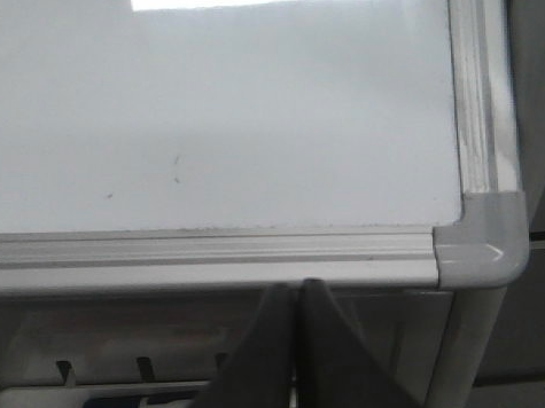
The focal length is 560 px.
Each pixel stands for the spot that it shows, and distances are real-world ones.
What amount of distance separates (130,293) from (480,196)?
0.131 m

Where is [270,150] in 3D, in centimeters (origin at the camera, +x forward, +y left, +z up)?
(20.9, 0.1, 2.0)

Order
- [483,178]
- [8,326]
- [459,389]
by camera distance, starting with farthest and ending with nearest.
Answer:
[459,389] → [8,326] → [483,178]

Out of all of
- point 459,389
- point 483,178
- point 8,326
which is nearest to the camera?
point 483,178

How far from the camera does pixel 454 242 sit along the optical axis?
201 millimetres

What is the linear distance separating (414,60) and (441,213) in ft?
0.199

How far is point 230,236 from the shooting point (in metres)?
0.205

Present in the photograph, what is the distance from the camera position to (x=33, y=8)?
0.209 metres

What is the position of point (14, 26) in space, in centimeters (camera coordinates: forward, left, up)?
(20.8, 9.4, 6.5)

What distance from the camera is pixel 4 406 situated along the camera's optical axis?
0.315 m

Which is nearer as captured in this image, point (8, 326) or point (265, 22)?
point (265, 22)

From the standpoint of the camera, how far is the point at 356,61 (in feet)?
0.700

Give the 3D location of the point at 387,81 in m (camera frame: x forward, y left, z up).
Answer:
(0.213, -0.044, 0.047)

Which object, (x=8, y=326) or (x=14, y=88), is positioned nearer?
(x=14, y=88)

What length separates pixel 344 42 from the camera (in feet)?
0.702

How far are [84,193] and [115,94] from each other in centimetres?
3.8

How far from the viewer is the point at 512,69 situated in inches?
8.05

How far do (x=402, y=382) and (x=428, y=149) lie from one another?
166 millimetres

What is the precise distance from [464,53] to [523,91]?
0.086 feet

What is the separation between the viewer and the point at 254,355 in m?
0.086

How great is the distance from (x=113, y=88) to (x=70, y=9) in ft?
0.111

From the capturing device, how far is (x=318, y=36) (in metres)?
0.214

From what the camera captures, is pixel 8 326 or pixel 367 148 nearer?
pixel 367 148
